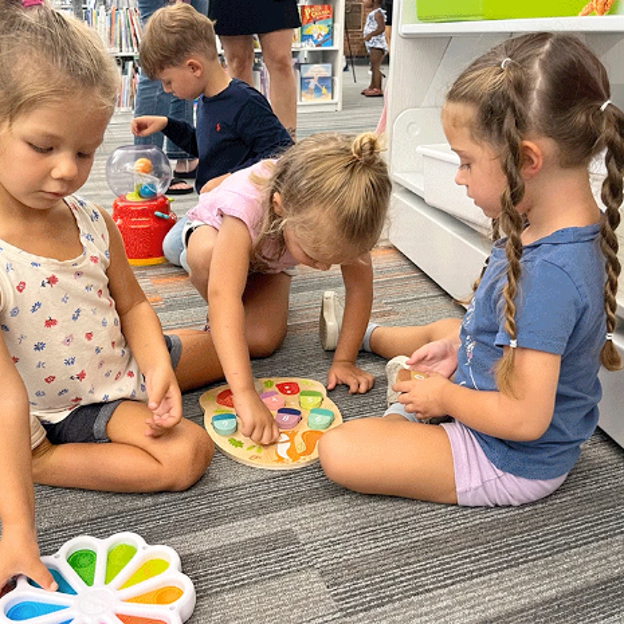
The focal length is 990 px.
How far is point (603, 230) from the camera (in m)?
1.33
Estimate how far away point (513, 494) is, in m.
1.44
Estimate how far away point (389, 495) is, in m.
1.48
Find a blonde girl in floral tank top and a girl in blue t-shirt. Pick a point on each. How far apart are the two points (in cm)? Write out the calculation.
Blonde girl in floral tank top: at (40, 267), depth ≈ 141.4 cm
Girl in blue t-shirt: at (515, 295), depth ≈ 134.3 cm
Difference across the image ≈ 66.1 cm
Depth difference = 141.4 - 134.3 = 7.1 cm
Straight-line distance = √(difference across the image² + depth difference²) = √(66.1² + 7.1²) = 66.5 cm
